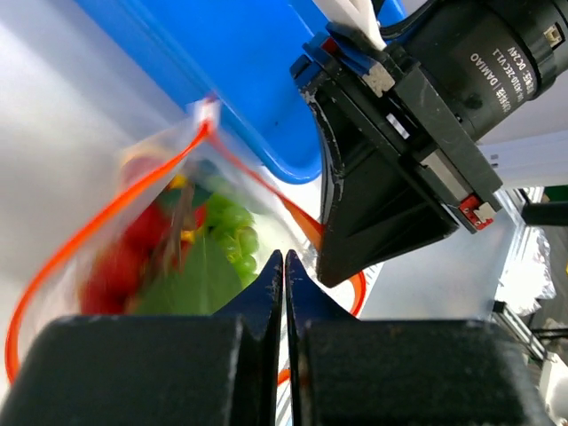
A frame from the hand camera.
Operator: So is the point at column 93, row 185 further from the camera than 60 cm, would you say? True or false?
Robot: false
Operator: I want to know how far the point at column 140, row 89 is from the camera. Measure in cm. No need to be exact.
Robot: 38 cm
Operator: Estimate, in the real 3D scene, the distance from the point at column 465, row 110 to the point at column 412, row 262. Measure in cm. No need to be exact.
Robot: 55 cm
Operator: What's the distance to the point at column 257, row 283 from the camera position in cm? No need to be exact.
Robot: 11 cm
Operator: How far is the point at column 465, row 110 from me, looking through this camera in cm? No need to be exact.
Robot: 13 cm
